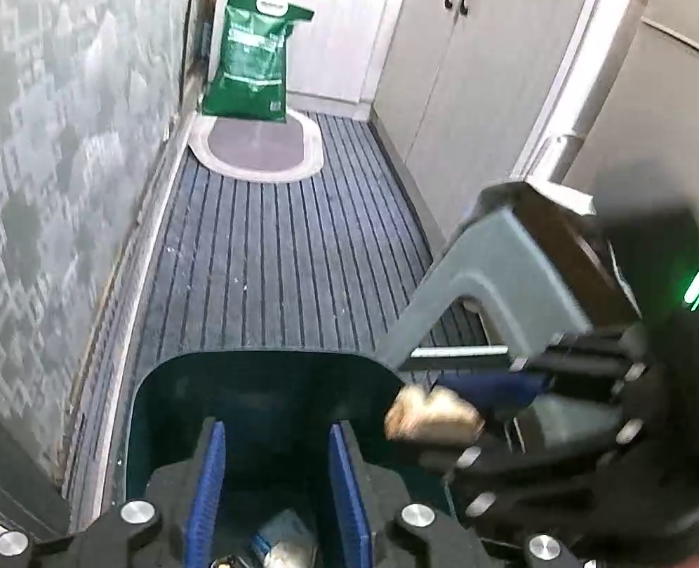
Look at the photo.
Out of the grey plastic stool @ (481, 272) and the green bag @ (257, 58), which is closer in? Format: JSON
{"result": "grey plastic stool"}

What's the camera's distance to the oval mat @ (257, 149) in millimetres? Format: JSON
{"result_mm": 1139}

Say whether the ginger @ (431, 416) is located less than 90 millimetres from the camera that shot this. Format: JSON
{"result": false}

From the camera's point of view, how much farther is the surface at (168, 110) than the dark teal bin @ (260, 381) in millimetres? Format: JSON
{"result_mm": 443}

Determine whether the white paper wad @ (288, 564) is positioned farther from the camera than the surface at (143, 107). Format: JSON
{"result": false}

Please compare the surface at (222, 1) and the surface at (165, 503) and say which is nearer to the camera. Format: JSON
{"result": "surface at (165, 503)"}

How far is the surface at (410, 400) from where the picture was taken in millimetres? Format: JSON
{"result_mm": 199}

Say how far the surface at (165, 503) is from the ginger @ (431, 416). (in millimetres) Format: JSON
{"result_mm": 137}

